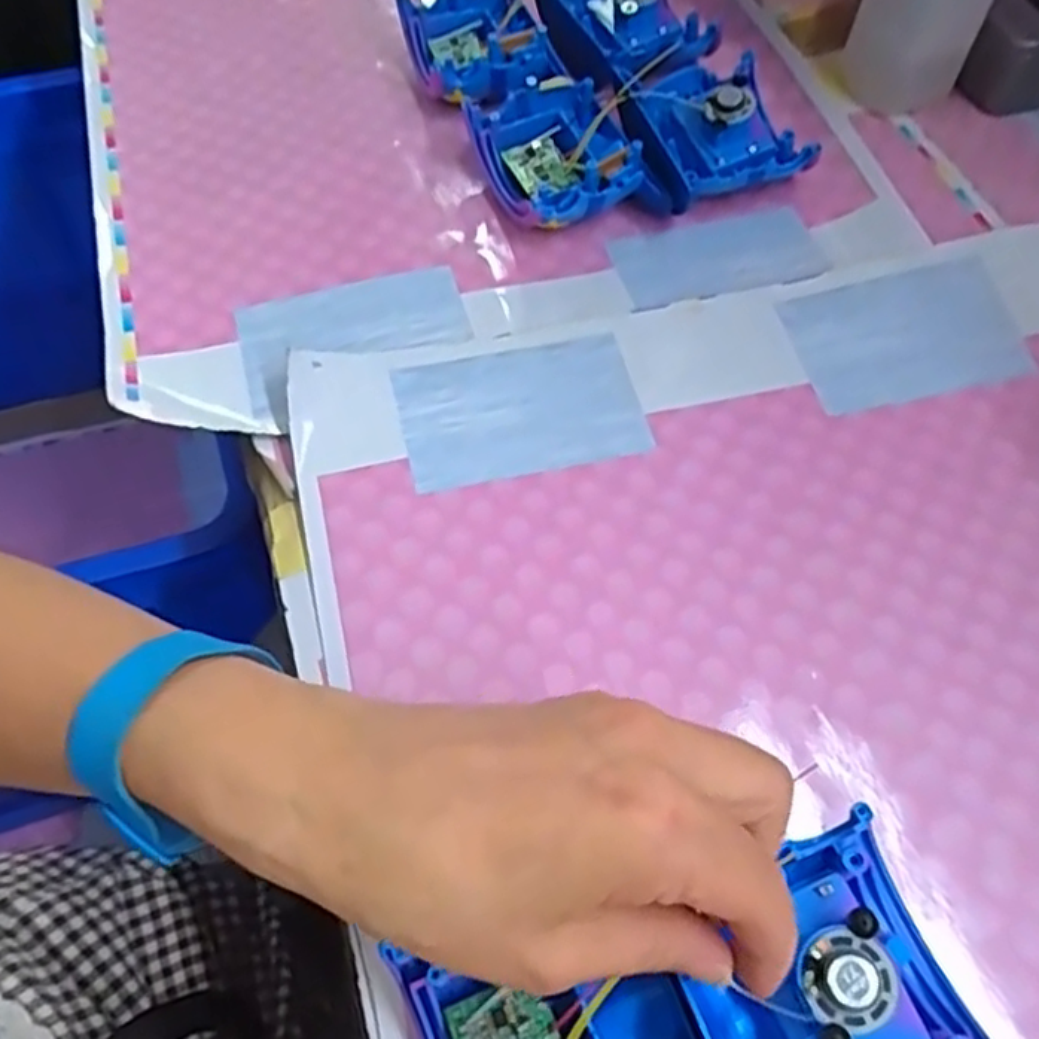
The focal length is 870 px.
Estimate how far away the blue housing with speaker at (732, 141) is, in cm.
47.5
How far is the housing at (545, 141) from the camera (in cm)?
46.3
